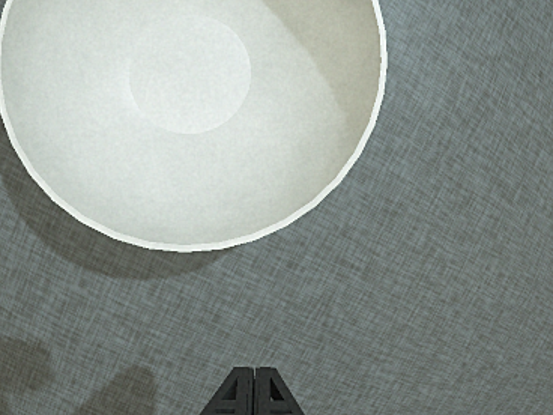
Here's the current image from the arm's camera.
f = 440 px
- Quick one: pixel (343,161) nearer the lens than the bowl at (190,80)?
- Yes.
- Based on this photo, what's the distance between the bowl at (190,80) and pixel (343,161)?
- 0.108 m.
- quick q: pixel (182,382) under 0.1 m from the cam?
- No.
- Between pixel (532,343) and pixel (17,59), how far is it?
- 0.429 m.
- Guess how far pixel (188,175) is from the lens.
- 0.244 m.
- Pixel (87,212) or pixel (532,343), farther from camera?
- Pixel (532,343).
